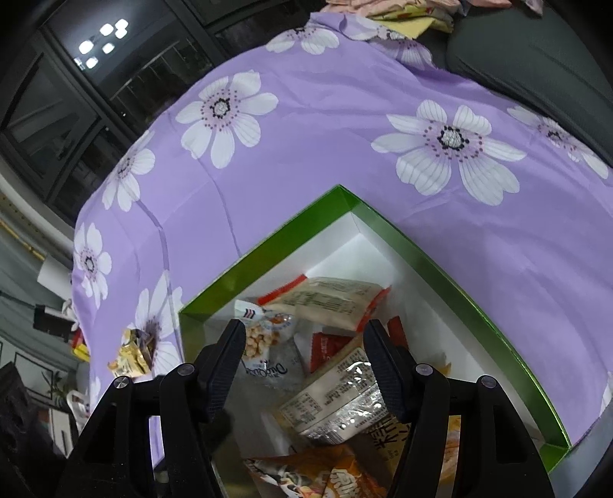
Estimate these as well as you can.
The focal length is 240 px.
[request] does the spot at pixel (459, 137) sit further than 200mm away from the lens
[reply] Yes.
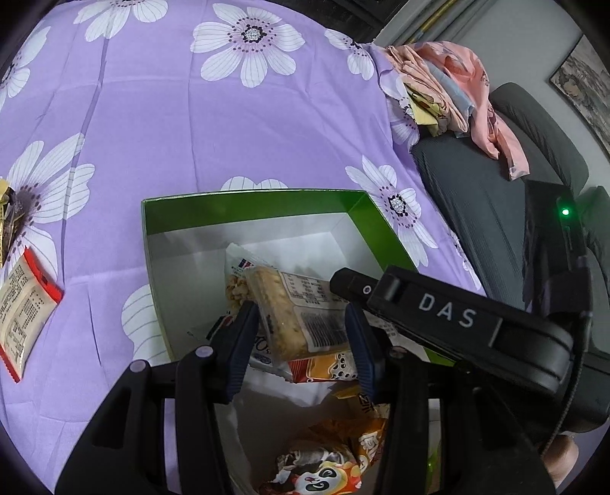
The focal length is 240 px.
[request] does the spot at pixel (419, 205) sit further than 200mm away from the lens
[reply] Yes.
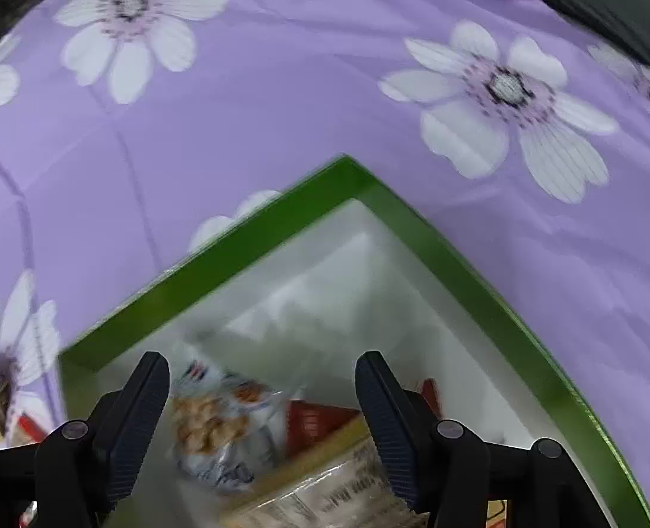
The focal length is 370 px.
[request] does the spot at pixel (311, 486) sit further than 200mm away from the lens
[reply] No.
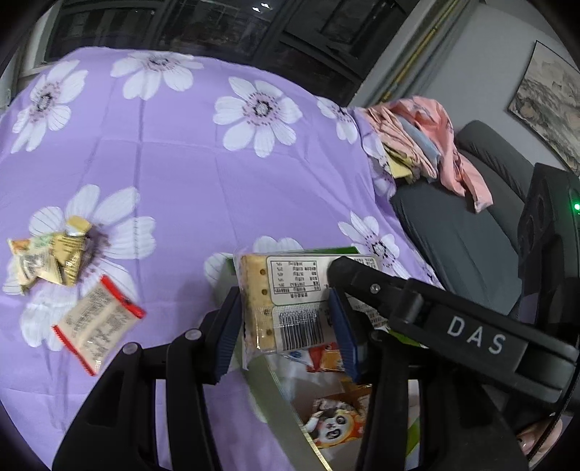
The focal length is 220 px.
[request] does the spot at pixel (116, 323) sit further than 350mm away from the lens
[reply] No.
